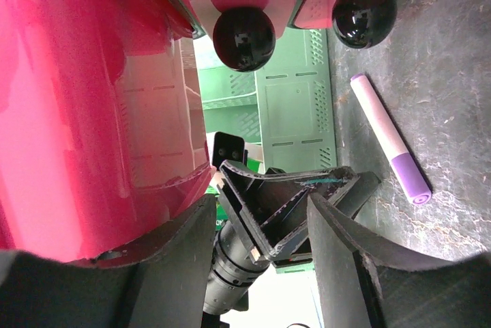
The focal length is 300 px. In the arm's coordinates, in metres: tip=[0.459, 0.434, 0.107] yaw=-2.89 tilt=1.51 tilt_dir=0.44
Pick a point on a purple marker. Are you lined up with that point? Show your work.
Purple marker: at (417, 191)
Going straight down, the gripper lands at: (440, 186)
Offset right in the image ≈ -0.002 m
Offset up in the image ≈ -0.010 m
Image right, in the arm's axes = (cos(yaw), sin(yaw)) = (cos(-2.89), sin(-2.89)) = (-0.969, -0.249)
Image up, in the arm's axes = (-sin(yaw), cos(yaw)) = (0.249, -0.969)
Move = offset right · image right + offset up · image up = -0.002 · (-0.969, -0.249) + (-0.010) · (0.249, -0.969) = (-0.001, 0.010) m
Goal = tip + move = (0.459, 0.434) + (-0.001, 0.010) = (0.458, 0.444) m
Length of the move = √((-0.001)² + 0.010²) = 0.010 m
Lined up (within 0.02 m)? 0.010 < 0.02, so yes
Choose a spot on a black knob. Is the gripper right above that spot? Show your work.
Black knob: at (245, 37)
Going straight down, the gripper lands at: (440, 186)
Offset right in the image ≈ -0.060 m
Offset up in the image ≈ 0.048 m
Image right, in the arm's axes = (cos(yaw), sin(yaw)) = (cos(-2.89), sin(-2.89)) = (-0.969, -0.249)
Image up, in the arm's axes = (-sin(yaw), cos(yaw)) = (0.249, -0.969)
Move = offset right · image right + offset up · image up = -0.060 · (-0.969, -0.249) + 0.048 · (0.249, -0.969) = (0.070, -0.032) m
Goal = tip + move = (0.459, 0.434) + (0.070, -0.032) = (0.529, 0.402) m
Length of the move = √(0.070² + (-0.032)²) = 0.077 m
Lined up (within 0.02 m)? 0.077 ≥ 0.02, so no
